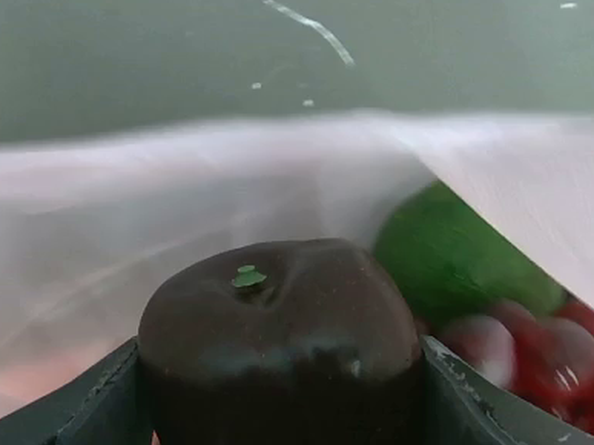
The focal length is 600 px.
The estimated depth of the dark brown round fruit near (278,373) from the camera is 10.7 cm.
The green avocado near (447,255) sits 18.1 cm from the camera.
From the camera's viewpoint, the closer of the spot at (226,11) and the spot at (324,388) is the spot at (324,388).
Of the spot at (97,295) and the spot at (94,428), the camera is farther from the spot at (97,295).
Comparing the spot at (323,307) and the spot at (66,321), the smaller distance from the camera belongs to the spot at (323,307).
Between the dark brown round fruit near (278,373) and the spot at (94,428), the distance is 3.3 cm.
